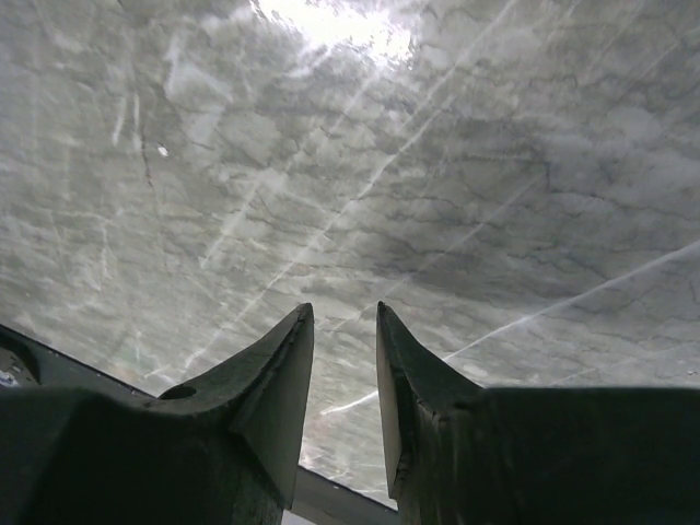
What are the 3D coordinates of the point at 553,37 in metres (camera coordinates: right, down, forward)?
(0.043, -0.049, 0.094)

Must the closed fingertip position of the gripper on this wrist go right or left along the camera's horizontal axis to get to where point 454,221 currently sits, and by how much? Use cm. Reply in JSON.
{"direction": "right", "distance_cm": 3.5}

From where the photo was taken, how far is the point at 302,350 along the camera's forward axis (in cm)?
11.9

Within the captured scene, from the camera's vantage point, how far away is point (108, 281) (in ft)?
0.79

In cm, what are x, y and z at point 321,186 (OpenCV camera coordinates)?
(-1.3, -2.5, 14.5)

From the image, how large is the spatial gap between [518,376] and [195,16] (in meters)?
0.17

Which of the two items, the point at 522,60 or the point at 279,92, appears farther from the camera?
the point at 279,92

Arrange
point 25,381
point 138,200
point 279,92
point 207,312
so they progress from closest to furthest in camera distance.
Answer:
1. point 279,92
2. point 138,200
3. point 207,312
4. point 25,381

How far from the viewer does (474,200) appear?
5.04 inches

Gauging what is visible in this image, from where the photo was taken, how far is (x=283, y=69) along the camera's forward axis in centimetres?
12.1

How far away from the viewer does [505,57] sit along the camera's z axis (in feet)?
0.33

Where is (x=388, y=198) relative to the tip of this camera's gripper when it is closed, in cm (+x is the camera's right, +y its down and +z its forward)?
(1.5, -3.8, -1.1)

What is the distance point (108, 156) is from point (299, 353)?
0.12 m

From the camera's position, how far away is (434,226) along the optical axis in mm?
140

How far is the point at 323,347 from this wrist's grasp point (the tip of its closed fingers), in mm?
66

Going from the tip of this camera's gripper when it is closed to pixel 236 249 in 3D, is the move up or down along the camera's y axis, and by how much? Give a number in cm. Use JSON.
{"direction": "up", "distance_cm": 2.3}

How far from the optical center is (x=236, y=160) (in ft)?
0.49

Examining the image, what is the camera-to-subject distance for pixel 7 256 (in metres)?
0.27

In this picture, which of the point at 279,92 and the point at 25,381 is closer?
the point at 279,92

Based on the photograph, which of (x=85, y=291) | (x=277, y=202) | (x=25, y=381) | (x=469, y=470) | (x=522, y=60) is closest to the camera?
(x=469, y=470)

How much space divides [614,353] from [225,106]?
155 millimetres

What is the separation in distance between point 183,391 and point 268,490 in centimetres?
2.5

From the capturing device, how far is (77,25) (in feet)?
0.44

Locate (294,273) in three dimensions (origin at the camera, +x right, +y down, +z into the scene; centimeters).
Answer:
(-2.7, 0.6, 18.0)

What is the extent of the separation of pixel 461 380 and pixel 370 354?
0.12m

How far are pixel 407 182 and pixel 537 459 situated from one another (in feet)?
0.35

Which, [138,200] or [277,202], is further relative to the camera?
[138,200]
